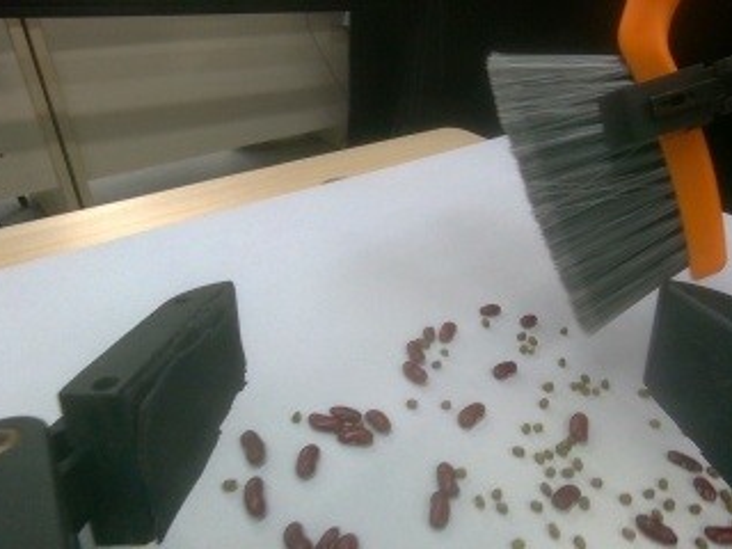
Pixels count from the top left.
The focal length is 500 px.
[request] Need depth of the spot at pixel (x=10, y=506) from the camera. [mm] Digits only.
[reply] 50
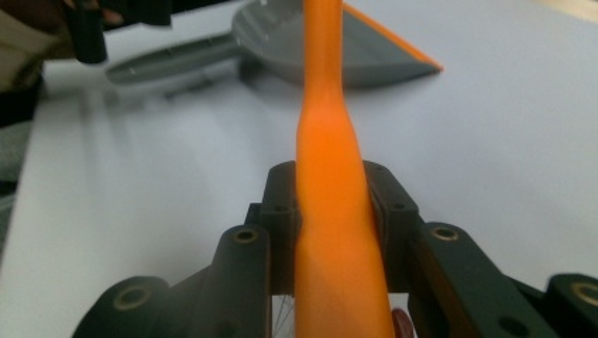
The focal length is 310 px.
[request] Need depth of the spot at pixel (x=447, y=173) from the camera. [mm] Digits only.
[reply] 186
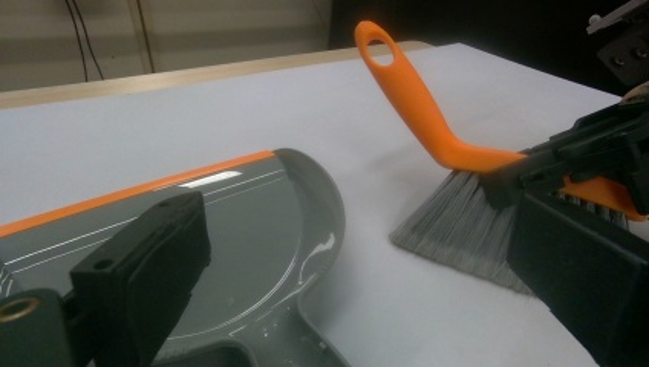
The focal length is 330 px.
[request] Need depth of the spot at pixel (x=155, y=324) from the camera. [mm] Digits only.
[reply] 65
